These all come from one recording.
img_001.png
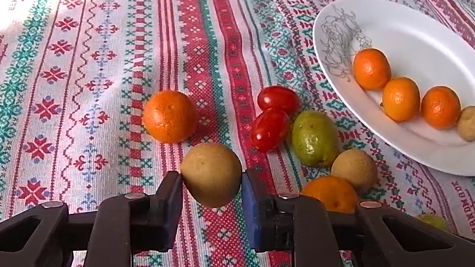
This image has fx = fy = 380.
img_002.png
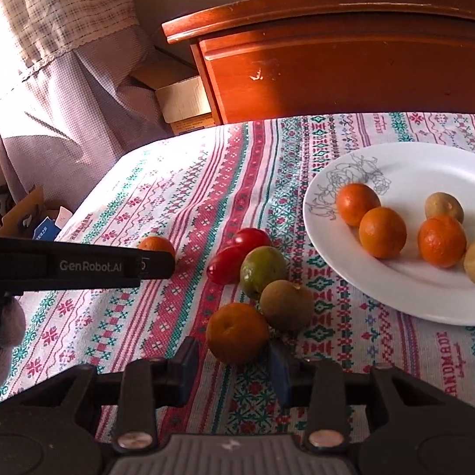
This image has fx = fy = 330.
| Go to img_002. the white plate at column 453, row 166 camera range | 22.9 centimeters. |
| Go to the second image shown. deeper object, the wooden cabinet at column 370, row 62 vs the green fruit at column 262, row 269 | The wooden cabinet. |
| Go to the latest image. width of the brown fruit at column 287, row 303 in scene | 2.9 centimeters. |
